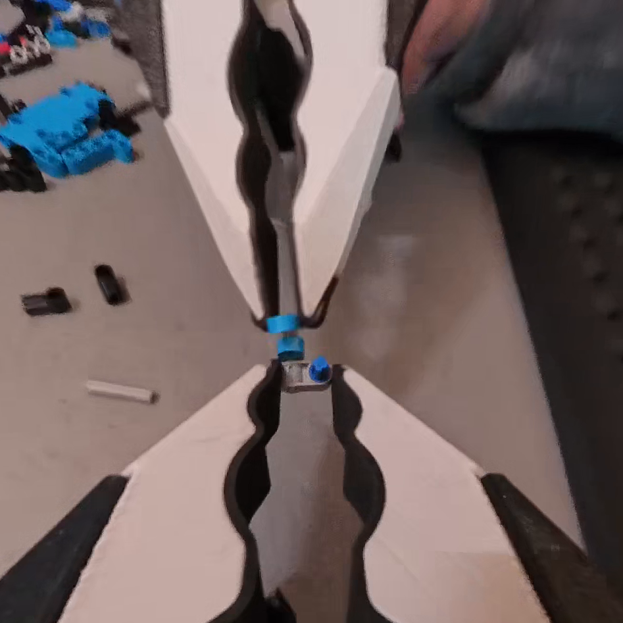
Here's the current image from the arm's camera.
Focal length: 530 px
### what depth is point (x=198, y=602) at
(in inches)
2.5

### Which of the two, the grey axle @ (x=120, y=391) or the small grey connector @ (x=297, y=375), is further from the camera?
grey axle

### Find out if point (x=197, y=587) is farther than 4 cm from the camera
yes

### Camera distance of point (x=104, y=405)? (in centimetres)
19.0

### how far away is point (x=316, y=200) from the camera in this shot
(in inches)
5.5

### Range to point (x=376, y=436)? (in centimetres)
10.2

